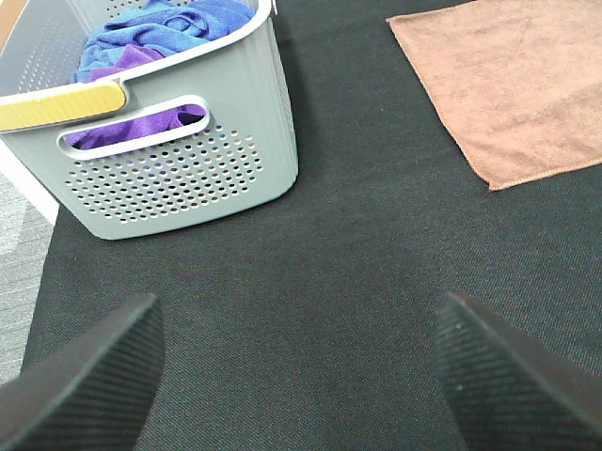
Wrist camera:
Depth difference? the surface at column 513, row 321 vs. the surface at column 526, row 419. Approximately 0.277m.
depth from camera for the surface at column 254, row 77 Approximately 0.355m.
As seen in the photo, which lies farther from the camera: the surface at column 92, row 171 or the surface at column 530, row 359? The surface at column 92, row 171.
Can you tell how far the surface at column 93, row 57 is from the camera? Approximately 0.531m.
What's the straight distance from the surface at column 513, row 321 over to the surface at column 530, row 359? Approximately 0.302m.
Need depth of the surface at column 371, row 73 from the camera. Approximately 0.584m.
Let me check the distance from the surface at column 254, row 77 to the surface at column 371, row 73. Approximately 0.269m.
